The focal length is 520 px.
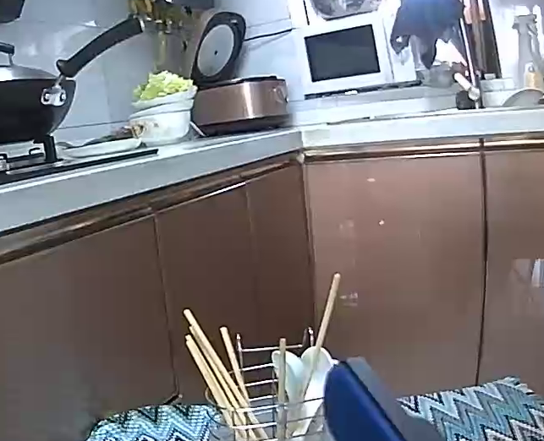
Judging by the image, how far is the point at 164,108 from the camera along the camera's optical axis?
1.401 metres

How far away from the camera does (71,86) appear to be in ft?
2.819

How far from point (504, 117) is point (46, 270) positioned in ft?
3.208

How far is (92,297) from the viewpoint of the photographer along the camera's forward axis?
638 millimetres

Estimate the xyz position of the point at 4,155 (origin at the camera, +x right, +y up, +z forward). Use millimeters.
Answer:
(-496, 124, 875)

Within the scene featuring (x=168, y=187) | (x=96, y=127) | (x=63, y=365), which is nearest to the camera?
(x=63, y=365)

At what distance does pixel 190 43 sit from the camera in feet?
5.417

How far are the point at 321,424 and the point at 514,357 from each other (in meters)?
0.889

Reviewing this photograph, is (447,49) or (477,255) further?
(447,49)

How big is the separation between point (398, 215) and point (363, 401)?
114.6 cm

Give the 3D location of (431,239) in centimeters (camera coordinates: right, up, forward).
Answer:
(38.3, -4.5, 119.9)

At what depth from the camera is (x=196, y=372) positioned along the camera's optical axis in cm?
86.4

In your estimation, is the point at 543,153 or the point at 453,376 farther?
the point at 453,376

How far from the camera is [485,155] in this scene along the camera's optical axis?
3.630ft

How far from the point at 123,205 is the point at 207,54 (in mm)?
1149

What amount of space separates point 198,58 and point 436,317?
3.616 feet

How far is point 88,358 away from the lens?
2.069 feet

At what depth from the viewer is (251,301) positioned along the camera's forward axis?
105.1 cm

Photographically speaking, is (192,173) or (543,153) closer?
(192,173)

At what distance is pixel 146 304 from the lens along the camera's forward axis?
0.742 meters

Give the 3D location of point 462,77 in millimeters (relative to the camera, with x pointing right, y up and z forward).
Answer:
(577, 396, 1409)

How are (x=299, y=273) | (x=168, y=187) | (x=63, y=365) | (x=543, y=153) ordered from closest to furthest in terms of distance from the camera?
(x=63, y=365)
(x=168, y=187)
(x=543, y=153)
(x=299, y=273)

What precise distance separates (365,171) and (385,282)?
10.67 inches
